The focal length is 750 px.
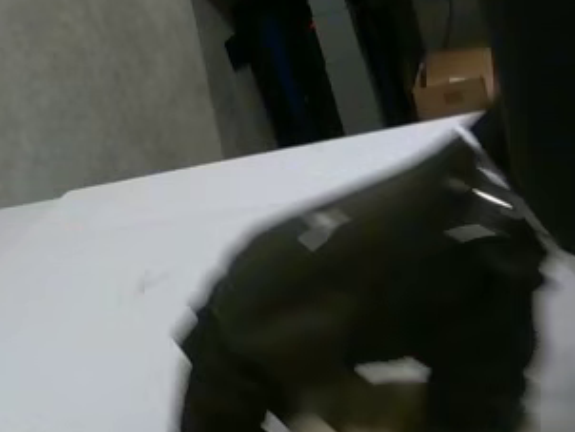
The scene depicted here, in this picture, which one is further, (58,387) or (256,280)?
(58,387)

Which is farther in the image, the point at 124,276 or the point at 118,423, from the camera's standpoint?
the point at 124,276

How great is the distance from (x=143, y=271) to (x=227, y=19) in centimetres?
138.4

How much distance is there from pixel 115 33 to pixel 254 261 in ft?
3.856

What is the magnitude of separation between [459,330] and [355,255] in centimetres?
3.7

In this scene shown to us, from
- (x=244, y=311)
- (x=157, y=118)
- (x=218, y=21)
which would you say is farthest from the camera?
(x=218, y=21)

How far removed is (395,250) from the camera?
22.6cm

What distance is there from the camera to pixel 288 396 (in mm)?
225

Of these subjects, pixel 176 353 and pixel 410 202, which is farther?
pixel 176 353

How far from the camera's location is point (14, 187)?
39.46 inches

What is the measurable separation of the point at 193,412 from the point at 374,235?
0.077 meters

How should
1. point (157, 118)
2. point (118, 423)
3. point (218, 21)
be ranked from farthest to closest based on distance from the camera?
point (218, 21)
point (157, 118)
point (118, 423)

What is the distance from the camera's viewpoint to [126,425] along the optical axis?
403 millimetres

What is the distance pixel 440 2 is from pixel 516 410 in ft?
7.124

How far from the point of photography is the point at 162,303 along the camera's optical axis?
515 millimetres

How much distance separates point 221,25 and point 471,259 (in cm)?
167.3

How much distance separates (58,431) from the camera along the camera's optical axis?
1.355ft

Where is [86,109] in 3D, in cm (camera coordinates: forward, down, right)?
(119.5, -17.5, -33.1)

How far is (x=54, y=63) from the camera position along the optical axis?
1.130m

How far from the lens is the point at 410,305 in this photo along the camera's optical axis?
0.747ft

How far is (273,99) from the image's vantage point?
76.67 inches

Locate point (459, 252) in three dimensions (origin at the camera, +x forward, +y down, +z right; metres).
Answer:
(0.226, 0.010, 0.049)

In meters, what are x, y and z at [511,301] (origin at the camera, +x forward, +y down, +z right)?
(0.231, 0.024, 0.064)
